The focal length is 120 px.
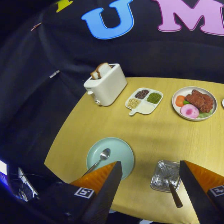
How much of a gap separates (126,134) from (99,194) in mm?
401

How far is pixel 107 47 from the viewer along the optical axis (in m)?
0.64

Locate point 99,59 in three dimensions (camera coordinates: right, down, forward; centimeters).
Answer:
(-11.1, -41.3, 75.9)

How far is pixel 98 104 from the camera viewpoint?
27.04 inches

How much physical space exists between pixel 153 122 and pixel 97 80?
35.6 centimetres

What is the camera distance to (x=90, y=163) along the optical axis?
1.419ft

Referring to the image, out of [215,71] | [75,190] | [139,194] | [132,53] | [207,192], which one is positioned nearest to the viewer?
[207,192]

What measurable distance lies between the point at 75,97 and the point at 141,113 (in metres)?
0.89

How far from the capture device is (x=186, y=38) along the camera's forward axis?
36.9cm

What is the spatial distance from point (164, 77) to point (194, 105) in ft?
1.08

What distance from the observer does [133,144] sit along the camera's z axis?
1.379 feet

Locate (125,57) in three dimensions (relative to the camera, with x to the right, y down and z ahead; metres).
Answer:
(0.057, -0.383, 0.653)

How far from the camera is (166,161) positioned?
0.961 ft

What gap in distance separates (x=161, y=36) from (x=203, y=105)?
1.419 ft

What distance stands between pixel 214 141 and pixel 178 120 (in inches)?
6.80

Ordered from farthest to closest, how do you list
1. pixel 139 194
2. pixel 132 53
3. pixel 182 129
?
pixel 132 53
pixel 182 129
pixel 139 194

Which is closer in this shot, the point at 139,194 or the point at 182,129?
the point at 139,194

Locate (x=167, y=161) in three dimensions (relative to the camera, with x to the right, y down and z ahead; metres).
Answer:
(0.154, 0.170, 0.293)

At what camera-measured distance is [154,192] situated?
268 millimetres

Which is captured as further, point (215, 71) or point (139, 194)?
point (215, 71)

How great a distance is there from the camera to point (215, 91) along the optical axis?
1.310 ft

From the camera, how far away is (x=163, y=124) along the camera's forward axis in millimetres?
418

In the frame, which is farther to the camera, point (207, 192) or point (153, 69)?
point (153, 69)
